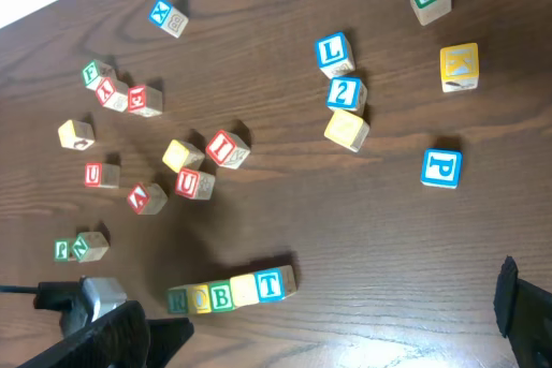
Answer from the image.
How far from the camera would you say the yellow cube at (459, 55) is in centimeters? 29.7 cm
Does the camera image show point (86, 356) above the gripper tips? no
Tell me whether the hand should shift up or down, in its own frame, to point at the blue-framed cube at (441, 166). down
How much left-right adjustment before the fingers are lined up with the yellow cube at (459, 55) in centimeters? 12.3 cm to the right
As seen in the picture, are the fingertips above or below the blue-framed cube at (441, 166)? below
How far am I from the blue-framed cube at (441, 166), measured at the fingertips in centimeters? 23.6 cm
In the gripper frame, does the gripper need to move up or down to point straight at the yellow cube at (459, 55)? up
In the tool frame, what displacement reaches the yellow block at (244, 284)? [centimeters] 7.3 cm to the left, then 16.7 cm down, then 21.6 cm forward
